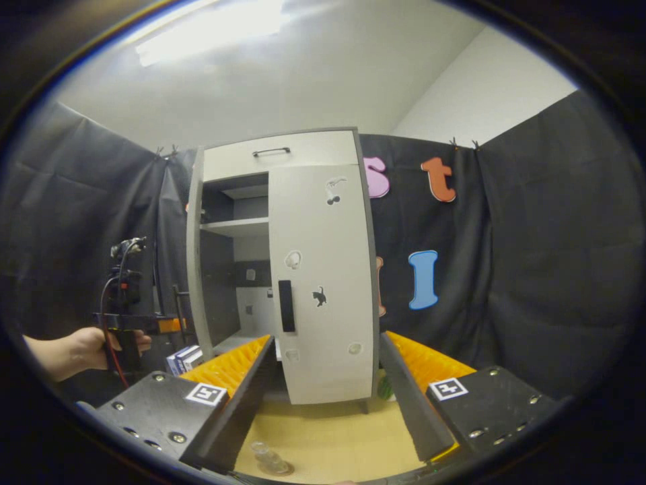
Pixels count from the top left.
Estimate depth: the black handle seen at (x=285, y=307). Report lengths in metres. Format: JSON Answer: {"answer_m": 0.502}
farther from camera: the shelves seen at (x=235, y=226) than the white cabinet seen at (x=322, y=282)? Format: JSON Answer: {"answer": true}
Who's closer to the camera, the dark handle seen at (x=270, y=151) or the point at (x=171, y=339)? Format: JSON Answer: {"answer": "dark handle seen at (x=270, y=151)"}
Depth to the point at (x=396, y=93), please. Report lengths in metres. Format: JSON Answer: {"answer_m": 1.665}
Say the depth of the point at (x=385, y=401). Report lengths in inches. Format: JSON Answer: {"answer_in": 24.4}
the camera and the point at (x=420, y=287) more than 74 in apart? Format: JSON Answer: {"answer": false}
